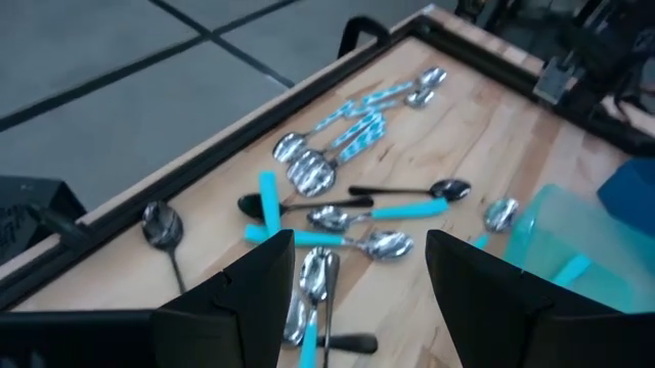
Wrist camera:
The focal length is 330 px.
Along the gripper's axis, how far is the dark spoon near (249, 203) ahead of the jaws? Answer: 25.2 cm
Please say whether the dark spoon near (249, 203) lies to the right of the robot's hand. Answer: No
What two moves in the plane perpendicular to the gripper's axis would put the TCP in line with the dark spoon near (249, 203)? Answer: Left by 10.4 cm, down by 9.1 cm
